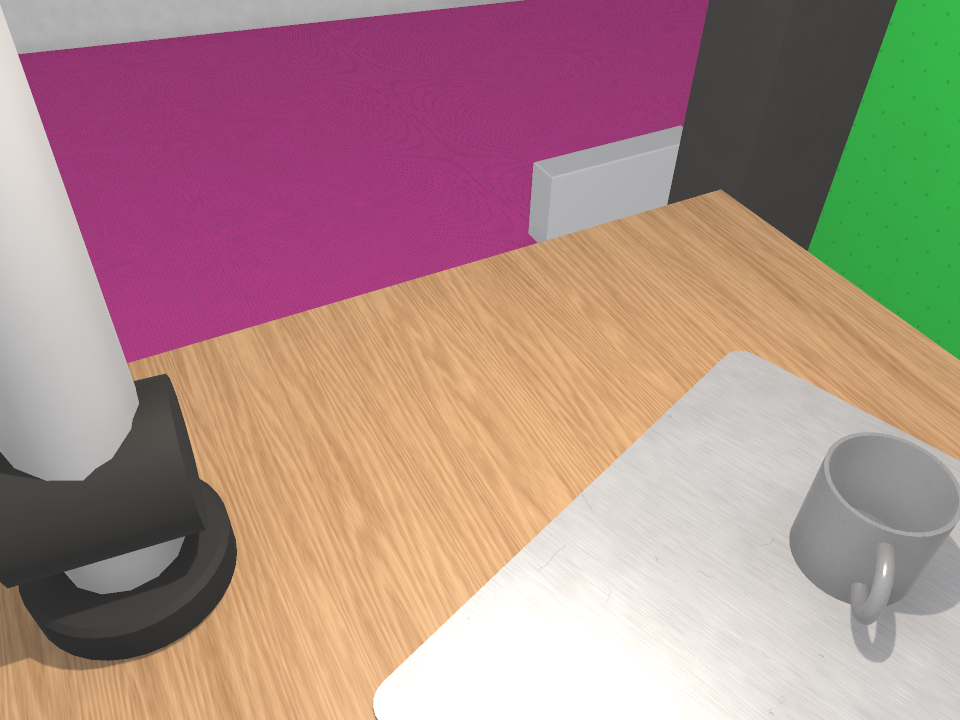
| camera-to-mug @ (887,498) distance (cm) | 56.2 |
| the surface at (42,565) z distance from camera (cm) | 43.5 |
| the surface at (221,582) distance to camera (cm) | 51.7 |
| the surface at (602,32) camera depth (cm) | 326.4 |
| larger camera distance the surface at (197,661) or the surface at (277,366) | surface at (277,366) |
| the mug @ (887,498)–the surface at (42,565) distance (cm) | 53.4 |
